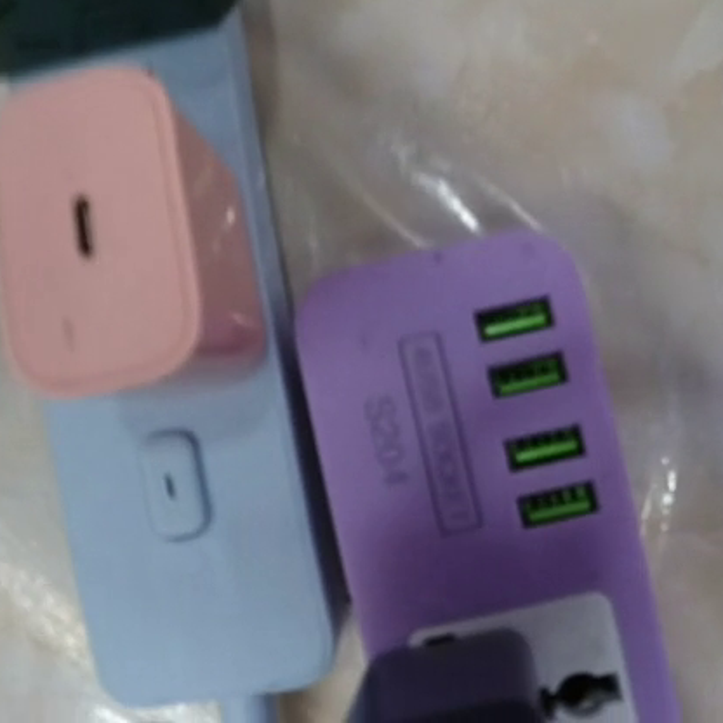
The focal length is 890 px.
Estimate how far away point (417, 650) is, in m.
0.127
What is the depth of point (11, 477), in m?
0.172
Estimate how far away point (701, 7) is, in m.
0.183
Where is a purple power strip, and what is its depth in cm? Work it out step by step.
Location: (457, 544)
Opposite edges: (338, 532), (625, 470)
Span in the image = sqrt((625 - 338)^2 + (532 - 470)^2) = 294 px
Physical span ≈ 4.8 cm
Depth = focal length * physical span / span in the image = 890 * 4.8 / 294 = 14.5 cm
